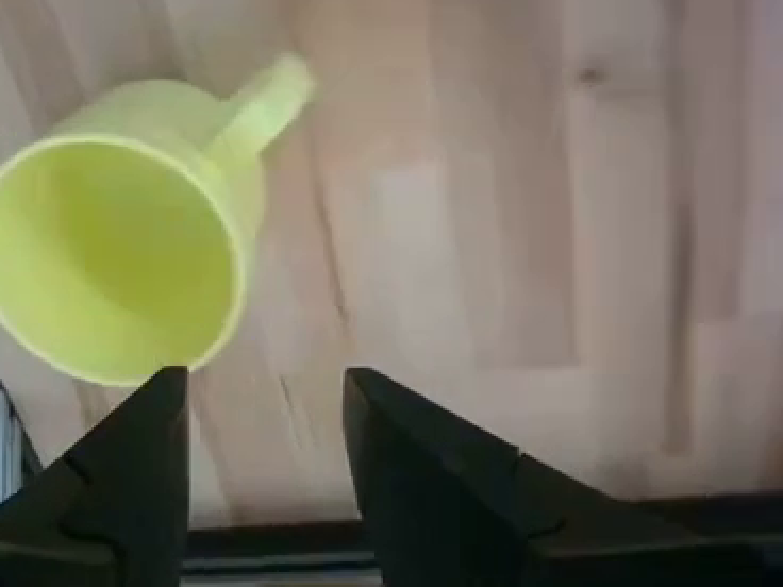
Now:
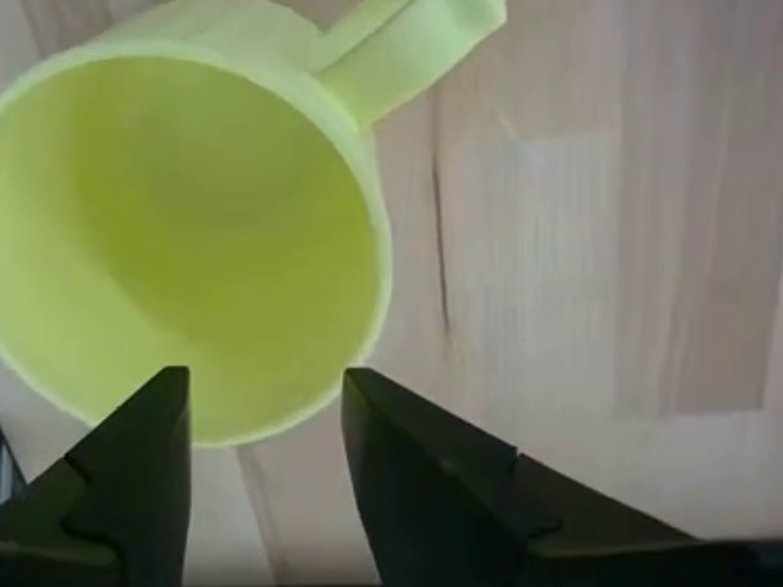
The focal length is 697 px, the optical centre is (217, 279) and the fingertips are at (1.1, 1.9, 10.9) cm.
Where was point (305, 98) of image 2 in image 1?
[194, 170]
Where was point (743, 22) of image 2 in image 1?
[515, 84]
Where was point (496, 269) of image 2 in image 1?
[373, 265]
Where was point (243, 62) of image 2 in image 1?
[153, 145]
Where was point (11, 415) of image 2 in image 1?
[20, 394]
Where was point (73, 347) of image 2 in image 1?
[60, 323]
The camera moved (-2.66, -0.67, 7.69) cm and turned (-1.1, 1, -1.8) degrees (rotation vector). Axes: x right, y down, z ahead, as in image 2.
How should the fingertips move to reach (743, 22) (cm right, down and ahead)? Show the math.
In image 1: (515, 84)
Lens distortion: small
Corrected for the turn = (515, 84) rotated by (1.1, -1, 1.8) degrees = (508, 80)
Disparity in x = 508 - 743 = -235 px
Pixels from centre = 508 - 217 = 291 px
Depth = (focal length * move right - pixels from centre * move ahead) / disparity = (697 * (-2.66) - 291 * 7.69) / (-235) = (-1854.02 - 2237.79) / (-235) = -4091.81 / (-235) = 17.4 cm
Right of the camera ~ 13.4 cm
Down from the camera ~ -6.5 cm
Offset = (right, down, depth) - fingertips = (13.4, -6.5, 17.4) - (1.1, 1.9, 10.9) = (12.3, -8.4, 6.5) cm
Would the fingertips close on that exact spot? no
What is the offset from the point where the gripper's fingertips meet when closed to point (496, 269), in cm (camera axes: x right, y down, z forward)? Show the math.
In image 1: (373, 265)
Lens distortion: small
Corrected for the turn = (373, 265) rotated by (1.1, -1, 1.8) degrees = (361, 256)
Disparity in x = 361 - 496 = -135 px
Pixels from centre = 361 - 217 = 144 px
Depth = (focal length * move right - pixels from centre * move ahead) / disparity = (697 * (-2.66) - 144 * 7.69) / (-135) = (-1854.02 - 1107.36) / (-135) = -2961.38 / (-135) = 21.9 cm
Right of the camera = (x - centre x) * depth / focal length = (496 - 217) * 21.9 / 697 = 8.8 cm
Down from the camera = (y - centre y) * depth / focal length = (269 - 279) * 21.9 / 697 = -0.3 cm
Offset = (right, down, depth) - fingertips = (8.8, -0.3, 21.9) - (1.1, 1.9, 10.9) = (7.7, -2.2, 11.0) cm
Would the fingertips close on that exact spot? no
